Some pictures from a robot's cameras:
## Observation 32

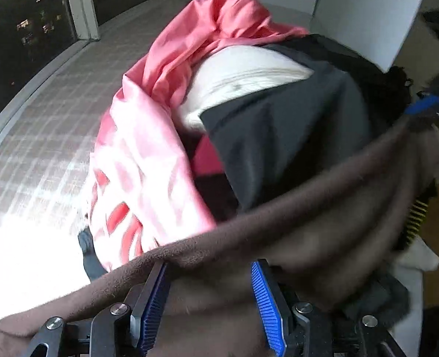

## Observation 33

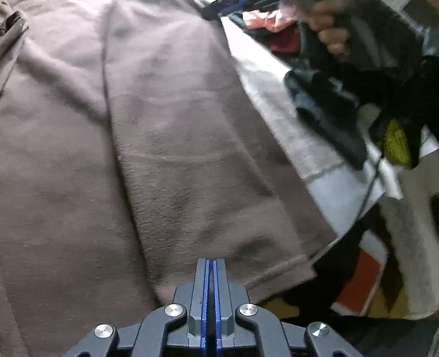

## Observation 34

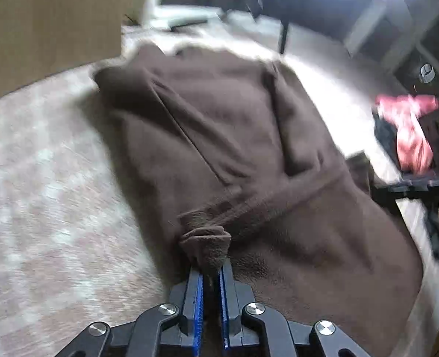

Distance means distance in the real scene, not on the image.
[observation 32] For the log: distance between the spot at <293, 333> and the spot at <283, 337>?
4 mm
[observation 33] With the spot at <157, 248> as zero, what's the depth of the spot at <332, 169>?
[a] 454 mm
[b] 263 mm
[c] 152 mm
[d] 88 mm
d
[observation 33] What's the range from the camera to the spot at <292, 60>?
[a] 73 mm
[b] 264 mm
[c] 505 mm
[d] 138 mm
b
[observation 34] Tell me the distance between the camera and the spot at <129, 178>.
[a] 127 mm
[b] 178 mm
b
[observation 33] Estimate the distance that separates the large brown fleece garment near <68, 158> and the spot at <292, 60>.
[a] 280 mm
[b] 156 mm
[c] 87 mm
a
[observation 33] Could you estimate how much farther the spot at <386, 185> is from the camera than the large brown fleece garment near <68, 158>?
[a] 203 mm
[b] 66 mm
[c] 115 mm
c
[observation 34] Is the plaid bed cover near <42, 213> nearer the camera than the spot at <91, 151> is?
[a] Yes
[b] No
a
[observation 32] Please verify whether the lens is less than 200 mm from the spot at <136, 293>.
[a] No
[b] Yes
b
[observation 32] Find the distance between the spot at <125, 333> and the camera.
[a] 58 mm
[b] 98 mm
a
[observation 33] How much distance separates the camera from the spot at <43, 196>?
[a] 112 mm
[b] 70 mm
a
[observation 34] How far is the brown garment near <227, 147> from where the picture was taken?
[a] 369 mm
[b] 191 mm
b
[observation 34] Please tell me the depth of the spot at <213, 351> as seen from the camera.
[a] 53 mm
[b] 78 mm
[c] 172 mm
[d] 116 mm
d
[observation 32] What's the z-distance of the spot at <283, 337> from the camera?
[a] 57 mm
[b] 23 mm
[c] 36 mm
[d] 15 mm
a
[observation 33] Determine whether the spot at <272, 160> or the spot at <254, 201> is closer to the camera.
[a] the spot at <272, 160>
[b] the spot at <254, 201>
b
